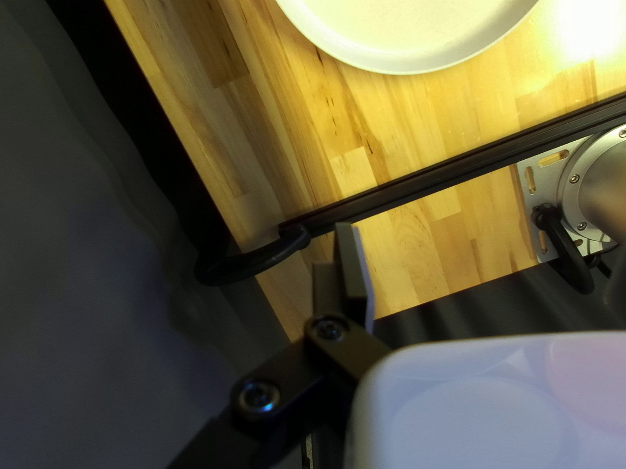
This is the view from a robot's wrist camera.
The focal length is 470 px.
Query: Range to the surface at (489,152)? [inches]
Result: Around 17.4 in.
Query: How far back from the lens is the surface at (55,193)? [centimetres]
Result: Around 39.0 cm.
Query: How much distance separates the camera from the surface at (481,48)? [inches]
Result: Around 15.1 in.
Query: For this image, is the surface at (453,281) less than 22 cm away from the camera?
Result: No.
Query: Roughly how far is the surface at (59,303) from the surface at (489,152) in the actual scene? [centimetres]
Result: Around 39.3 cm.
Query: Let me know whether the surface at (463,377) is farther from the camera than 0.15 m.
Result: No.
